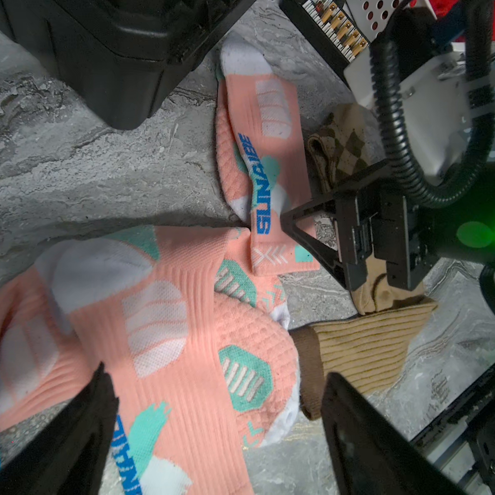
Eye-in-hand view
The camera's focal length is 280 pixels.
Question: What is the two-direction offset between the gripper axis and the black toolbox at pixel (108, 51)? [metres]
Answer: 0.057 meters left; 0.100 meters up.

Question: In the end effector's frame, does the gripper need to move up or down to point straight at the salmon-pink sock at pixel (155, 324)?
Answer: Down.

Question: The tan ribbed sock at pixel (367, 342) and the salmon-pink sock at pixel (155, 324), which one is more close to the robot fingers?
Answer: The salmon-pink sock.

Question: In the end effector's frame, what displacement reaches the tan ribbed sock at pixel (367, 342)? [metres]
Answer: 0.144 meters right; 0.125 meters down; 0.136 meters forward.

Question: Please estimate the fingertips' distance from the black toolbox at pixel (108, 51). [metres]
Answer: 0.155 meters.

